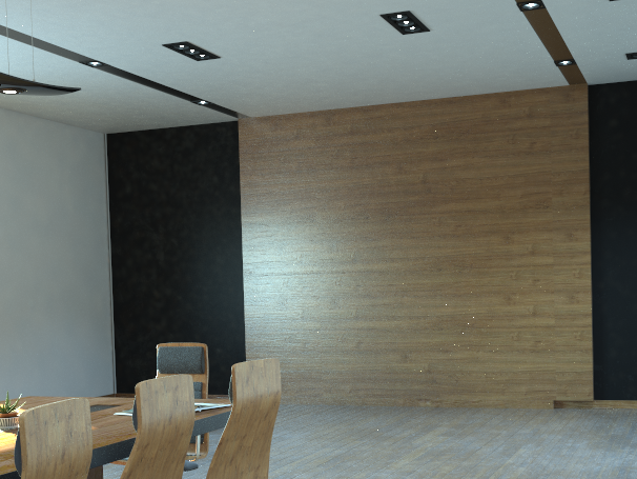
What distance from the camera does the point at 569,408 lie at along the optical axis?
10598 mm

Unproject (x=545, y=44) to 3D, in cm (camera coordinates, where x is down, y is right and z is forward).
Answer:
(-183, 215, 897)

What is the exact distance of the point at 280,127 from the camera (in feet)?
39.8

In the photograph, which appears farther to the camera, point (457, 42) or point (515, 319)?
point (515, 319)

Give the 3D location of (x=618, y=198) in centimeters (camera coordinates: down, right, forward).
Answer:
(-46, 342, 1059)

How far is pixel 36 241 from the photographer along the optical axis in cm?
1175

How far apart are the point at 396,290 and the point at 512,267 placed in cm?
145

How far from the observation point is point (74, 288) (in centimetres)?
1237

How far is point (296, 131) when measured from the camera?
12029 millimetres

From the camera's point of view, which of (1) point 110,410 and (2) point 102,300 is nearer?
(1) point 110,410

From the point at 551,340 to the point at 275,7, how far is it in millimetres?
5248

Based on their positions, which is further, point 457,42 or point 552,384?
point 552,384

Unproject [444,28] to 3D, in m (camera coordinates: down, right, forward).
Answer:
(-1.84, 1.11, 8.35)

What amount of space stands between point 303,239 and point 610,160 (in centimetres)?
386

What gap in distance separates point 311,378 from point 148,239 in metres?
3.06

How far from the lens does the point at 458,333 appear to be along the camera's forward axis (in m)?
11.1

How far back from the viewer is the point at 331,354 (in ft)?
38.5

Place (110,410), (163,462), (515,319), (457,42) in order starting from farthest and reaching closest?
(515,319)
(457,42)
(110,410)
(163,462)

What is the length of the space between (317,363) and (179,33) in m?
4.97

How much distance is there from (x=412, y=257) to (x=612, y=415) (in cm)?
302

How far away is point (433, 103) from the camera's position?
11.4 m

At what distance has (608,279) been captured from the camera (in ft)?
34.7

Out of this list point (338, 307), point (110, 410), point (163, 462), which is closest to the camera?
point (163, 462)
